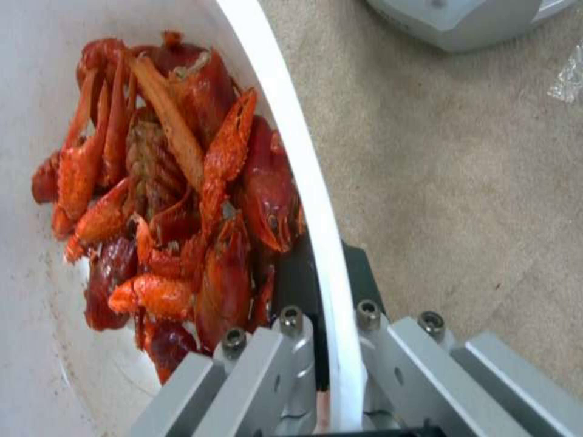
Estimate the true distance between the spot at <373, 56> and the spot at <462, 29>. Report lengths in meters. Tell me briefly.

~0.214 m

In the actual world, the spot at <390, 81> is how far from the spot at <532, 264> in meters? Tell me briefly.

Close to 0.414 m.

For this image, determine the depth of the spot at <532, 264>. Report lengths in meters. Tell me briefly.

0.593 m, roughly.

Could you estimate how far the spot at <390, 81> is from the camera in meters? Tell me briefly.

Somewhere near 0.697 m.

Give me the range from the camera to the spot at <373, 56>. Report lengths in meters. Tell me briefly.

The camera is 0.710 m from the spot at <373, 56>.

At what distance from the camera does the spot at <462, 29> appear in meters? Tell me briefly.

About 0.532 m.

